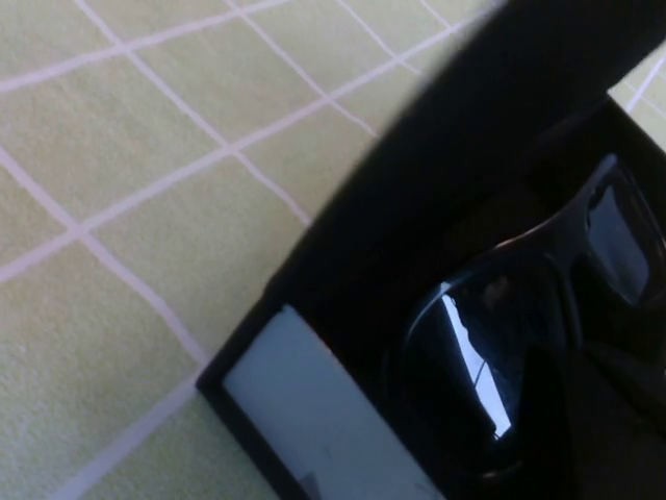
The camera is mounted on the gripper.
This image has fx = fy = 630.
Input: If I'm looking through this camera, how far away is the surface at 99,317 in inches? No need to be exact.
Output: roughly 5 inches
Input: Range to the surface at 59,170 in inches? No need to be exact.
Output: roughly 5 inches
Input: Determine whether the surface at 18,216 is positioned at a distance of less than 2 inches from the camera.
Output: no
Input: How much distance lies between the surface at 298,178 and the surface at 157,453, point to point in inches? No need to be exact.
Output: roughly 3 inches
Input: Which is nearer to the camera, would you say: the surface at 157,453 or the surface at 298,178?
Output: the surface at 157,453
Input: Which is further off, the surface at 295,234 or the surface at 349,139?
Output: the surface at 349,139
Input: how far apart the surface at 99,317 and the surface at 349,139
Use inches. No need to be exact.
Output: roughly 4 inches
